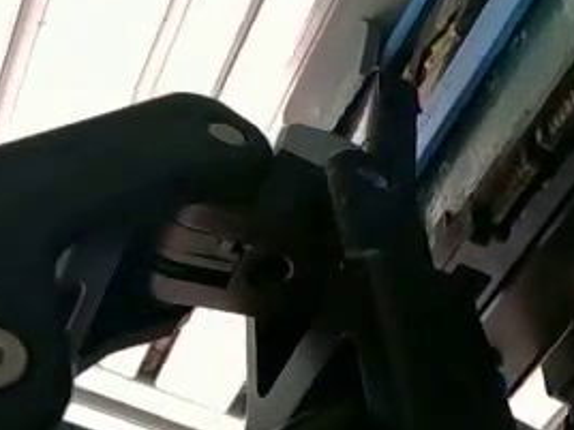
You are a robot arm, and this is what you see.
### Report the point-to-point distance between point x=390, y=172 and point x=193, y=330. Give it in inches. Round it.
9 inches

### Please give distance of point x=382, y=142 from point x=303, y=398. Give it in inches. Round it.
2 inches

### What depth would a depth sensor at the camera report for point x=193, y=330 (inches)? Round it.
13 inches

